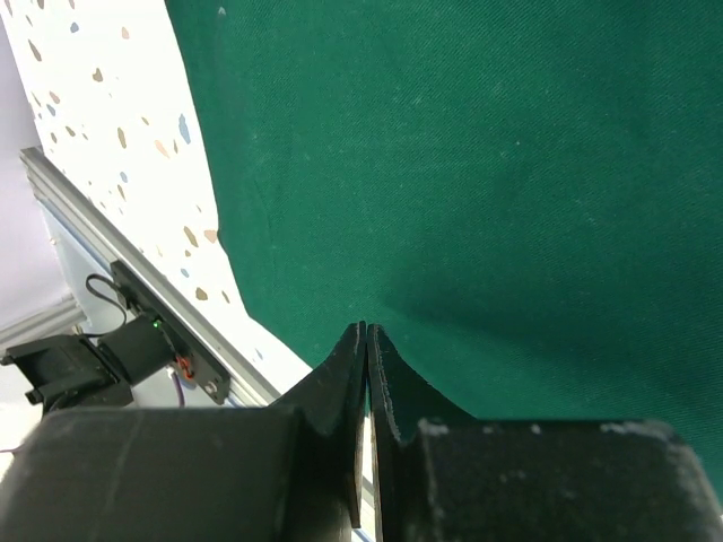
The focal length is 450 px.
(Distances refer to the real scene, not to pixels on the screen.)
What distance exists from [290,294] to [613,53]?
0.167m

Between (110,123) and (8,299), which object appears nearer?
(110,123)

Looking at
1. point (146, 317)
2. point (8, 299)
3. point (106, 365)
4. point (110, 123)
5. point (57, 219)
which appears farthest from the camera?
point (8, 299)

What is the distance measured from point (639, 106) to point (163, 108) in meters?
0.294

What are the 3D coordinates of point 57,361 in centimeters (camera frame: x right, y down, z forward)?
(-28.6, 7.6, 40.0)

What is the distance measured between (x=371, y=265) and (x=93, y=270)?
1.818 ft

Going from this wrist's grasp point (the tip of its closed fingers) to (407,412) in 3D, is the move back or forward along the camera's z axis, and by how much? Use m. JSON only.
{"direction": "back", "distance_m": 0.073}

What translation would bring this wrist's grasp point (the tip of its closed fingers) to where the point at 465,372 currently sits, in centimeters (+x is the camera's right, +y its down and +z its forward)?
(3.8, 1.8, 2.2)

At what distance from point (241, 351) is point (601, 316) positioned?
0.350 m

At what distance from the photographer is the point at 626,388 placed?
134mm

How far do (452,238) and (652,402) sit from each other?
0.078 meters

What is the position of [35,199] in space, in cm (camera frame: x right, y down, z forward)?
(-45.6, -10.7, 59.7)

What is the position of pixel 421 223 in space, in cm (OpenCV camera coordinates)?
(1.8, -1.9, 15.7)

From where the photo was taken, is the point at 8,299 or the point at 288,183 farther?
the point at 8,299

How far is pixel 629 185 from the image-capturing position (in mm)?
115

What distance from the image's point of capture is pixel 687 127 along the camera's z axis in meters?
0.105

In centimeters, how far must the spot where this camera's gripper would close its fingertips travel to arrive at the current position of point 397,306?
3.4

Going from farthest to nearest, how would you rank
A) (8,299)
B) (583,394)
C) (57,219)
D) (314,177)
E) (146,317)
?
(8,299) → (57,219) → (146,317) → (314,177) → (583,394)

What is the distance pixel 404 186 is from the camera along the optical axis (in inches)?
6.15

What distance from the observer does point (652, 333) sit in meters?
0.124

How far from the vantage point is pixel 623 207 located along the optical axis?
0.118 metres

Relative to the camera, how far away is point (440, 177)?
147mm

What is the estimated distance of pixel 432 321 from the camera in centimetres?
17.3

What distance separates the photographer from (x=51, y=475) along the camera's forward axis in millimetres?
31

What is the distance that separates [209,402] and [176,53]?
40.5 cm

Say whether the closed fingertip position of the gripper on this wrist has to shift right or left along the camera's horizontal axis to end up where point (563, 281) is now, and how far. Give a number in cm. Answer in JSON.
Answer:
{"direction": "right", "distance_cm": 6.0}

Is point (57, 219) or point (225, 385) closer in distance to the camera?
point (225, 385)
